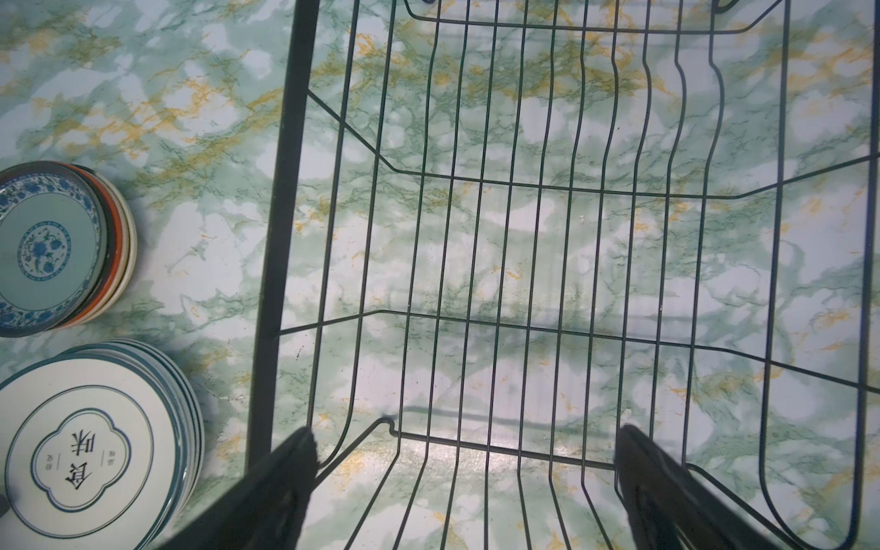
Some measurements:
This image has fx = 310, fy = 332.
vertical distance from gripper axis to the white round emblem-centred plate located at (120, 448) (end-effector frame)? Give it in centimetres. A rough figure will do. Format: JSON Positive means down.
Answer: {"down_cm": 18}
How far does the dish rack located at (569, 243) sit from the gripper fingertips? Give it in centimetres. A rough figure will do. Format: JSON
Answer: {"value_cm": 22}
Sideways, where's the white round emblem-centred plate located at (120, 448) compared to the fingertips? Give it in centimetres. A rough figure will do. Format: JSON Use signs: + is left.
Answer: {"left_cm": 32}
